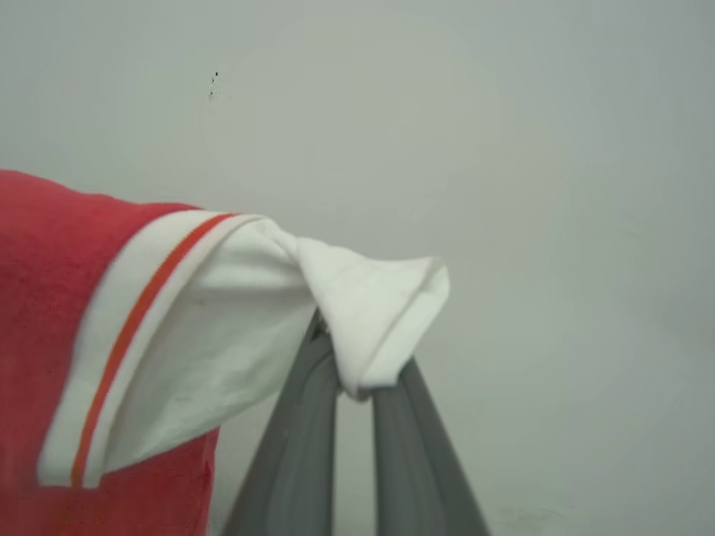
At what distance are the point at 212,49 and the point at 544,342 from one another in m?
0.556

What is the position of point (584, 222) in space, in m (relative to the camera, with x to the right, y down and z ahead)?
(0.267, -0.053, 0.427)

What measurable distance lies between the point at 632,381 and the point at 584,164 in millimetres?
294

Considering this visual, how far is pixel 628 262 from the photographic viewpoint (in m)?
0.431

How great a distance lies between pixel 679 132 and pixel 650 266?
6.01 inches

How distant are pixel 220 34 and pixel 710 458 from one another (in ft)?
2.784

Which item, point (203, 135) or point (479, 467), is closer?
point (203, 135)

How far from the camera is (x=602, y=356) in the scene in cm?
47.0

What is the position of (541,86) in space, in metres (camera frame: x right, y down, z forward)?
(0.200, -0.197, 0.389)

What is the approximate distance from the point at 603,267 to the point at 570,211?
0.083 m

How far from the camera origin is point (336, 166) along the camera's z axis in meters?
0.454

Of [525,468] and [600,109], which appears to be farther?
[525,468]

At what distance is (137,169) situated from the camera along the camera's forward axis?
1.421 ft

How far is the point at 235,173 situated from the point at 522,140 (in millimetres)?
349

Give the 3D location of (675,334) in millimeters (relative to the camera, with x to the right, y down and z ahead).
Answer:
(398, 83, 448)

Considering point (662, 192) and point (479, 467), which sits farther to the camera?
point (479, 467)

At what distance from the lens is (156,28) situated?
40.6 centimetres

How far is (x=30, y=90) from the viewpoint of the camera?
40.8 cm

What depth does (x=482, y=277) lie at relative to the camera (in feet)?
1.526

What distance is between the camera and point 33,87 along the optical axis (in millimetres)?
408

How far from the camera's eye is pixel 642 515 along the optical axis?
20.07 inches
